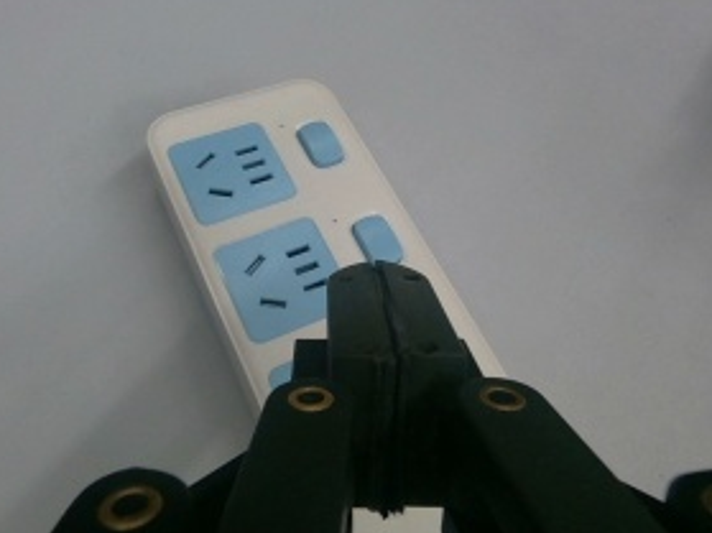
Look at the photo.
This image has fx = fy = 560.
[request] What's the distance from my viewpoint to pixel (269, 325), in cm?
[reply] 16.1
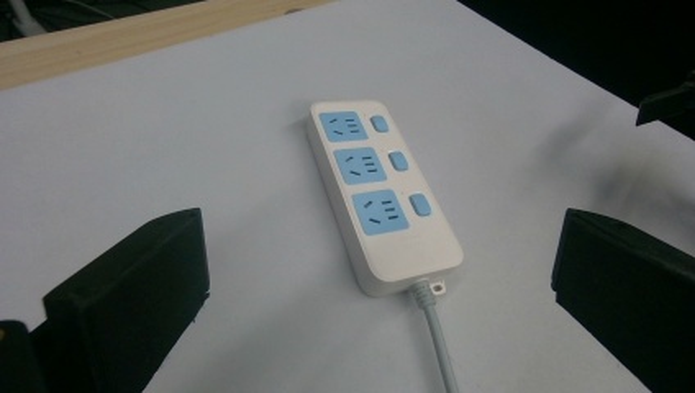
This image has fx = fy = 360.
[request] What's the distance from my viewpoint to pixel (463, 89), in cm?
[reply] 41.4
